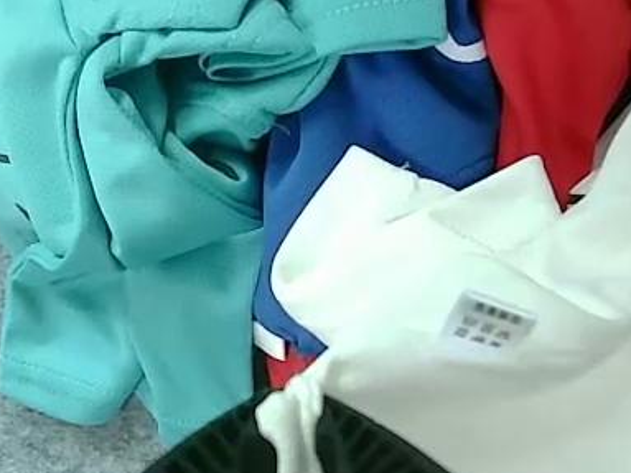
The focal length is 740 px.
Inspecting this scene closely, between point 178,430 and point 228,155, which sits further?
point 178,430

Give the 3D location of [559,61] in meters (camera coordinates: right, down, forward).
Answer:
(0.064, -0.045, 0.196)

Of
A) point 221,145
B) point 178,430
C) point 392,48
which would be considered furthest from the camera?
point 178,430

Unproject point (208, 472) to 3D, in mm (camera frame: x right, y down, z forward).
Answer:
(-16, 34, 107)

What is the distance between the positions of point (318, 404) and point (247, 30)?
0.337 feet

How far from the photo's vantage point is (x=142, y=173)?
19.6 centimetres

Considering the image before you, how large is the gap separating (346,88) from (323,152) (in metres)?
0.018

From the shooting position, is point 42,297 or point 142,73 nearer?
point 142,73

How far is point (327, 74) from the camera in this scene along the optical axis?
198 millimetres

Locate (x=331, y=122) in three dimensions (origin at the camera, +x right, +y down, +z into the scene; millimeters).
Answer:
(5, -31, 204)

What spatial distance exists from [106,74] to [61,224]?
0.156ft

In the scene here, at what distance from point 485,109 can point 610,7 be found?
39 mm

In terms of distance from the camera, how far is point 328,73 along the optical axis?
19.8cm

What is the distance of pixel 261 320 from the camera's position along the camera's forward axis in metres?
0.228

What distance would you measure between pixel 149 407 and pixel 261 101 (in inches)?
5.09

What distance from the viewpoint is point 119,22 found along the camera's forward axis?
0.196 meters

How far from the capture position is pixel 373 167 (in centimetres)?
19.8

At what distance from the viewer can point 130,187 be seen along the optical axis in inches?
7.80

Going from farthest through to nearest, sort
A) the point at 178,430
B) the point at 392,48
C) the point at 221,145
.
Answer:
the point at 178,430 → the point at 221,145 → the point at 392,48

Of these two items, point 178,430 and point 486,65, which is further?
point 178,430

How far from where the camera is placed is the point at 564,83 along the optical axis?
196 millimetres

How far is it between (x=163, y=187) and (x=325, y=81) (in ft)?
0.166

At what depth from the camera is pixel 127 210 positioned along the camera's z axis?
0.661 feet
